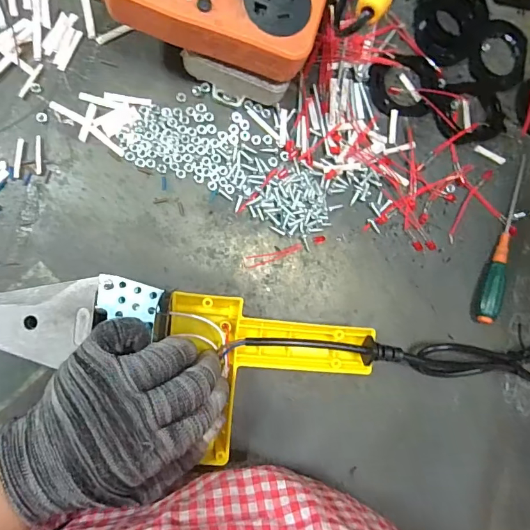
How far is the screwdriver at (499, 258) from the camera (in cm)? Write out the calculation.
Edges: (522, 156), (488, 324)
Real size parallel to the image plane ≈ 14.2 cm
Size in pixels = √((522 − 488)² + (324 − 156)²) = 171 px
Focal length ≈ 400 px
Distance from the camera = focal length × real size / size in pixels = 400 × 14.2 / 171 = 33.2 cm
